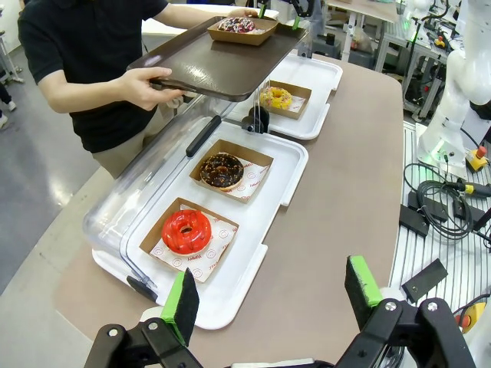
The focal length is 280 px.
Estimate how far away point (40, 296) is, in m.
1.209
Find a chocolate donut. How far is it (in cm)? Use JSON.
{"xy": [222, 170], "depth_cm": 59.3}
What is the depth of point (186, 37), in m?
0.597
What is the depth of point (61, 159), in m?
1.873
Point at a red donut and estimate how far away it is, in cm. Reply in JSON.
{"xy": [186, 230], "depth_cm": 50.2}
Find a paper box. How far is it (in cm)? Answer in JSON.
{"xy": [256, 162], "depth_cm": 62.9}
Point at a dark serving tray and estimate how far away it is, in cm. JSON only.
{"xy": [225, 70], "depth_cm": 50.4}
